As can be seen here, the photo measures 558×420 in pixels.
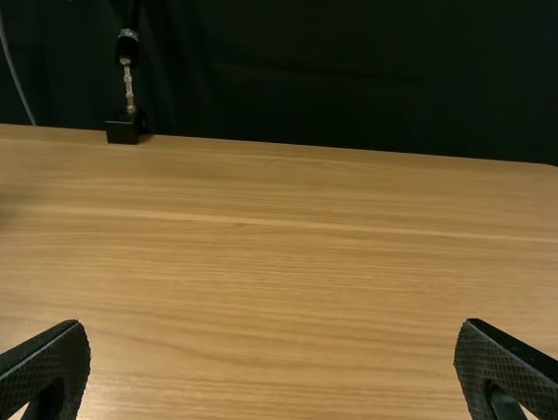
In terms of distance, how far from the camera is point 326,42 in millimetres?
640

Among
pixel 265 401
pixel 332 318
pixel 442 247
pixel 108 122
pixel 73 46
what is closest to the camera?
pixel 265 401

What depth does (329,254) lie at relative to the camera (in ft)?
1.248

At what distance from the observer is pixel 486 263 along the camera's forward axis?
0.389 m

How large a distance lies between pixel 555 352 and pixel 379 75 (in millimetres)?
505

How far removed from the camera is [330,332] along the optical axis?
297 mm

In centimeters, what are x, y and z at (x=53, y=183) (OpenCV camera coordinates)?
(-27.4, -3.2, 45.4)

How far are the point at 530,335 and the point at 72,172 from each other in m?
0.521

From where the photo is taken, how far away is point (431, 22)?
62.2cm

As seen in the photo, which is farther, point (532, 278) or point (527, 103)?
point (527, 103)

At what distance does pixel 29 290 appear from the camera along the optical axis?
0.306 meters

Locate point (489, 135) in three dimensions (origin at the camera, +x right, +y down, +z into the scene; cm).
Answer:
(39.7, -14.0, 72.2)

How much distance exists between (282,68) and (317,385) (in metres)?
0.544

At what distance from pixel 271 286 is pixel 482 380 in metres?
0.258

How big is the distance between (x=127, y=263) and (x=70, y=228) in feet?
0.294

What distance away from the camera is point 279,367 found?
26.7 centimetres

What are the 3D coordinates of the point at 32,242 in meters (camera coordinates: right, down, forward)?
(-0.237, 0.031, 0.360)

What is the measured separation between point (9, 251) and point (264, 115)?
1.561 ft

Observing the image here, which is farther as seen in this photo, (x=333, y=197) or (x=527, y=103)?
(x=527, y=103)

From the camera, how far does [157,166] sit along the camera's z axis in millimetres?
514

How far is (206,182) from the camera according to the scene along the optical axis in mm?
486

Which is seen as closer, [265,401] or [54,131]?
[265,401]

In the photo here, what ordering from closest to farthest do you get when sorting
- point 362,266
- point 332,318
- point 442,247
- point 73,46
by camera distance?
1. point 332,318
2. point 362,266
3. point 442,247
4. point 73,46
